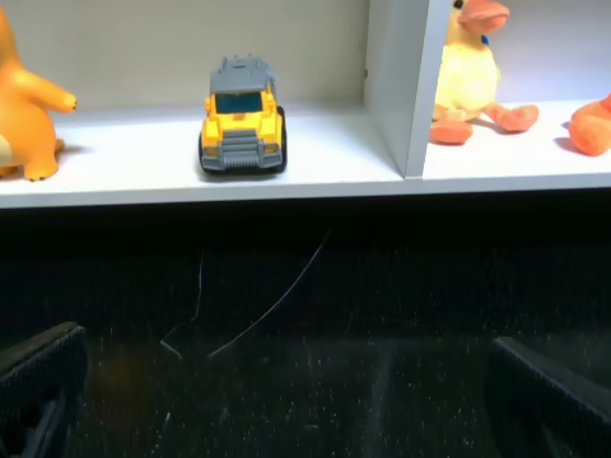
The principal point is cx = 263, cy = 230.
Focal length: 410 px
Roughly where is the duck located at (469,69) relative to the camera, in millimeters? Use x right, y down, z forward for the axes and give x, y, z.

(163, -128, 325)

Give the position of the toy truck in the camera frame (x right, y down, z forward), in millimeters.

(-14, -60, 274)

